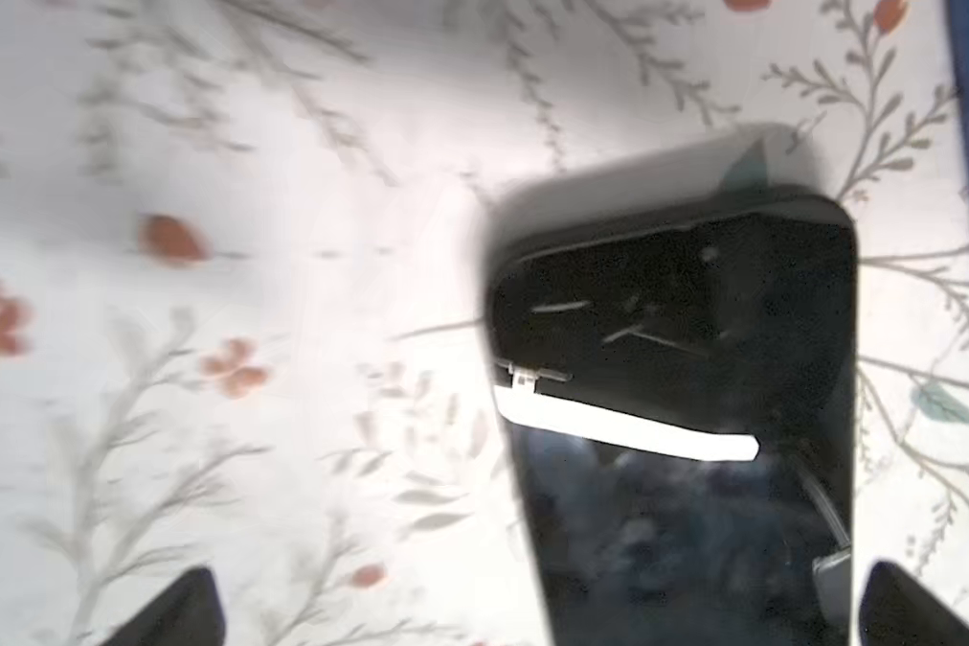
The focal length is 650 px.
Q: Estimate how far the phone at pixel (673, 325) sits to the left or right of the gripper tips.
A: 2.7 cm right.
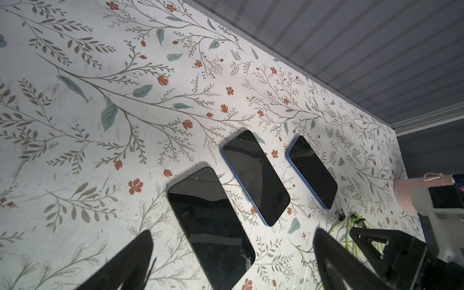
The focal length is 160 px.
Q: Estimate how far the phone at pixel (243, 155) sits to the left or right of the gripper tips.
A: 2.1 cm right.
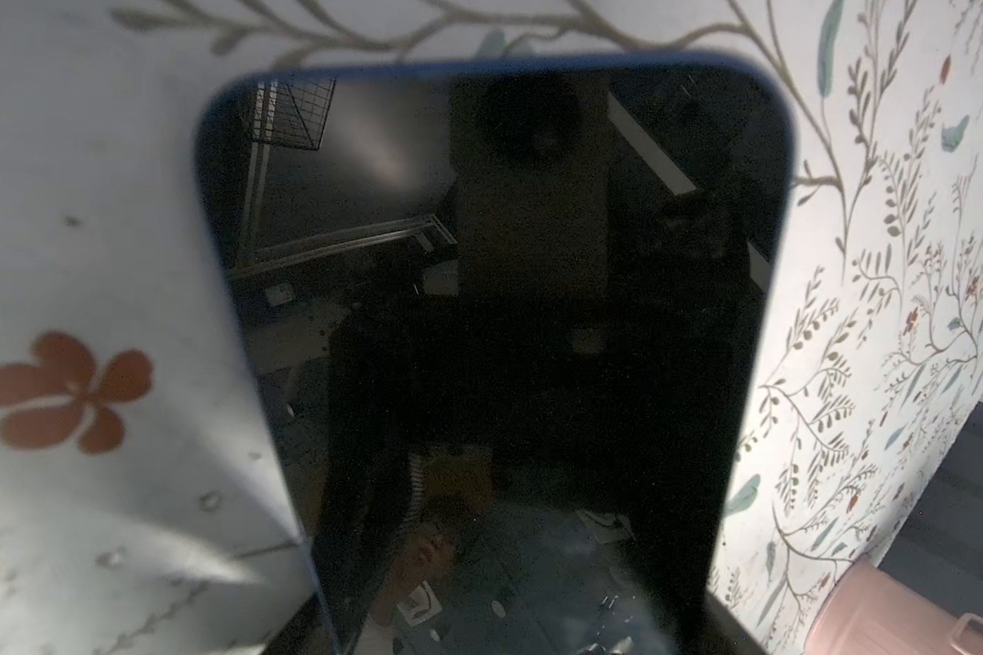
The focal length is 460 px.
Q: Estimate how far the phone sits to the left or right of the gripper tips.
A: 0.9 cm left.
